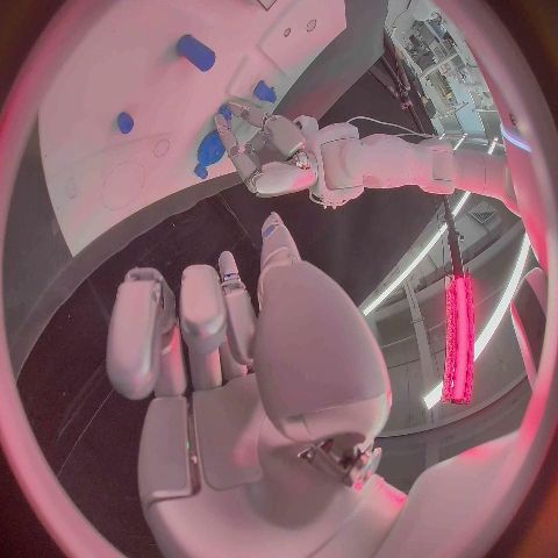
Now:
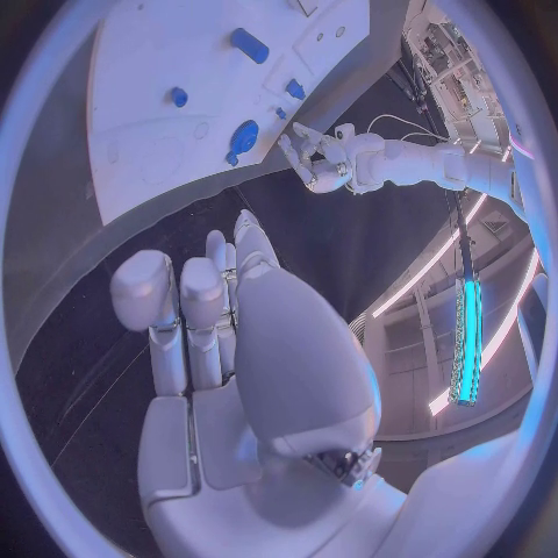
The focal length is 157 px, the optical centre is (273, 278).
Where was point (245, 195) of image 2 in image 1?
[229, 203]
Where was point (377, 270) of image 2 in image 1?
[364, 269]
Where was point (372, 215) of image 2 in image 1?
[357, 215]
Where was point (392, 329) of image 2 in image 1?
[384, 325]
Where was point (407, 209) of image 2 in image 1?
[393, 206]
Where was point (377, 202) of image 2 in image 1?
[362, 201]
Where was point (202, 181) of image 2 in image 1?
[173, 197]
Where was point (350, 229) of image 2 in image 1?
[335, 230]
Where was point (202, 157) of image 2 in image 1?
[167, 174]
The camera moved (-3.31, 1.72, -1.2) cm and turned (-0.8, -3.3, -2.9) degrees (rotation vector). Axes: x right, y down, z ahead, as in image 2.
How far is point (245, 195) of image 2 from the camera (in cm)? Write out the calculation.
Match in image 1: (229, 203)
Lens distortion: too large to triangulate
Estimated depth ≈ 101.2 cm
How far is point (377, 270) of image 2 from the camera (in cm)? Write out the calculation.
Match in image 1: (364, 269)
Lens distortion: too large to triangulate
Estimated depth ≈ 101.1 cm
